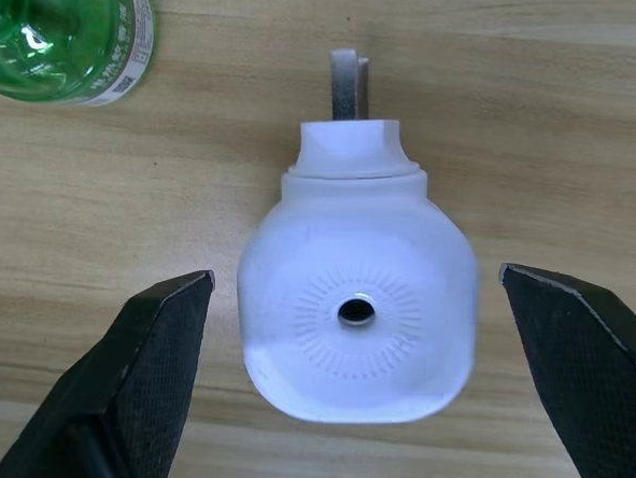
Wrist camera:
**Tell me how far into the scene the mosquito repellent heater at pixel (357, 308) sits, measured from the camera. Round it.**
9 cm.

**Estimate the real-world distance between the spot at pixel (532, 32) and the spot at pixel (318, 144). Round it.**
9 cm.

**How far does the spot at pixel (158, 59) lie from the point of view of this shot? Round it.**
14 cm.

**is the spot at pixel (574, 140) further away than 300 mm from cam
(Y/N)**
N.

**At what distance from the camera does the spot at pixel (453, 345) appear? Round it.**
9 cm.

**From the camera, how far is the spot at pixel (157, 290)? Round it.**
9 cm.

